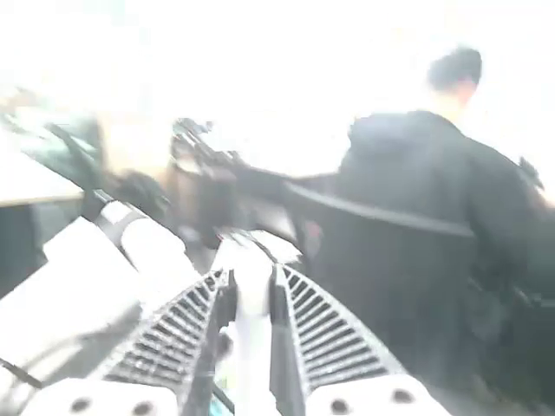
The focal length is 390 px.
the spot at pixel (x=455, y=158) distance to camera (feet)	2.5
the spot at pixel (x=159, y=380) observed depth (feet)	0.3
the spot at pixel (x=300, y=14) range from camera (feet)	8.0
the spot at pixel (x=225, y=28) z distance from camera (feet)	8.7
the spot at pixel (x=351, y=38) depth (feet)	7.5
estimated depth of the spot at pixel (x=165, y=22) (feet)	8.8
